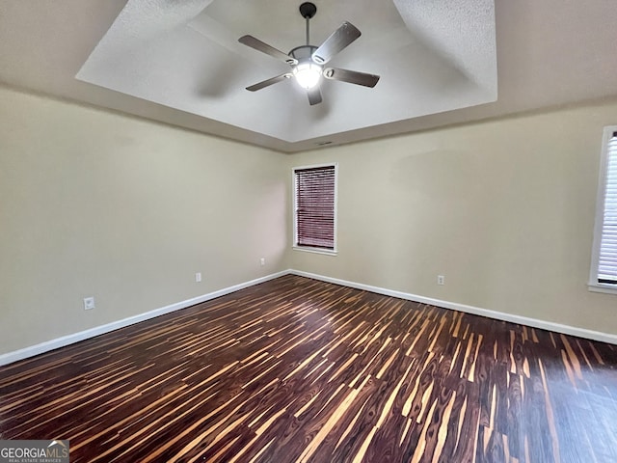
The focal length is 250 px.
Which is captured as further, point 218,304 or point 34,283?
point 218,304

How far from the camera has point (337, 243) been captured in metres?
4.45

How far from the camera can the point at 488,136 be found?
9.91 feet

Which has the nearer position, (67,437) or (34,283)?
(67,437)

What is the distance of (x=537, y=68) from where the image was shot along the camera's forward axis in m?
2.08

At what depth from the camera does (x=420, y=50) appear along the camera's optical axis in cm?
254

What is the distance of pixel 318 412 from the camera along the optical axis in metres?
1.71

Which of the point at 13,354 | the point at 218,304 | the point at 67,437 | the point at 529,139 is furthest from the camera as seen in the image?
the point at 218,304

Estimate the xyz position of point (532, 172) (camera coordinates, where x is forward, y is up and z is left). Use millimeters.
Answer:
(2795, 655, -2478)

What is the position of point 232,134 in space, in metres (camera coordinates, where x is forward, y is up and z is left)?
(3.68, 1.41, 1.10)

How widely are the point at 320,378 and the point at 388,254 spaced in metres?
2.32

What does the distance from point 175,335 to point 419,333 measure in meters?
2.67

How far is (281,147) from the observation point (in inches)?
176

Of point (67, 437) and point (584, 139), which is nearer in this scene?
point (67, 437)

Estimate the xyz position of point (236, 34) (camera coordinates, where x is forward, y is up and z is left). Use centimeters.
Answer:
(258, 201, 73)

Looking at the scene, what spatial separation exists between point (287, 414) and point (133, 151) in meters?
3.11

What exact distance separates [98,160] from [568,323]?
5299 millimetres

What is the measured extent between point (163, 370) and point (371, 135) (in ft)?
12.3

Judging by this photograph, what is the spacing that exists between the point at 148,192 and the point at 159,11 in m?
1.92

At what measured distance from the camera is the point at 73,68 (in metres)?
2.03

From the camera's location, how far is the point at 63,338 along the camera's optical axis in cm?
252

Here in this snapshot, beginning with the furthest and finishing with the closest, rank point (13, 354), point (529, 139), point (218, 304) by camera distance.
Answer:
1. point (218, 304)
2. point (529, 139)
3. point (13, 354)

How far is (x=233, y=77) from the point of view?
2.86 metres
